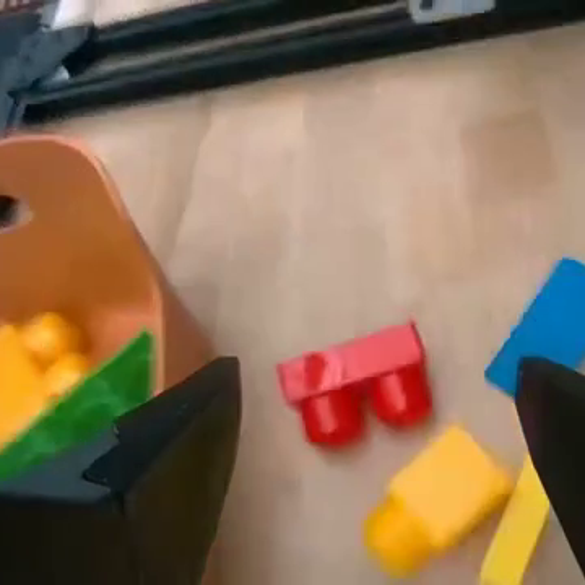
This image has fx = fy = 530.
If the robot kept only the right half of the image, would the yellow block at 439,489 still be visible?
Yes.

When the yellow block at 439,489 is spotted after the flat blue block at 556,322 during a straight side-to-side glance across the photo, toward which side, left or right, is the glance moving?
Left.

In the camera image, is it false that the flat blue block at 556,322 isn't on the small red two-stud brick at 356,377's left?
No.

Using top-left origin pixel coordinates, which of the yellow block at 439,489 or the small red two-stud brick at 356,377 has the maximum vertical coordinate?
The yellow block.

